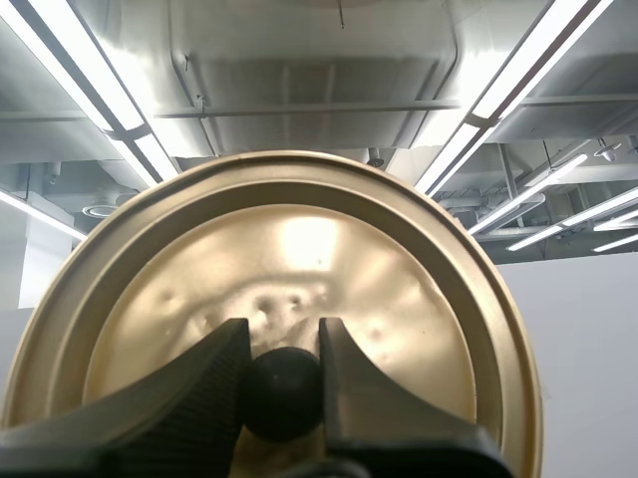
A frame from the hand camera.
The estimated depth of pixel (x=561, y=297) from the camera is 0.51 metres.
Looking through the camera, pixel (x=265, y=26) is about 1.34 metres away.
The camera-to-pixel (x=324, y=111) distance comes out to 1.71 metres.
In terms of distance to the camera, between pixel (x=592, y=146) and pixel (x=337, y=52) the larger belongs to pixel (x=592, y=146).
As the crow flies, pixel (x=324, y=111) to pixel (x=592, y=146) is 2.07 metres.
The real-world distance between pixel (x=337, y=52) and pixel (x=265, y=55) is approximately 0.27 metres.
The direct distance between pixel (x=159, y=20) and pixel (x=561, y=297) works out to 1.45 metres.
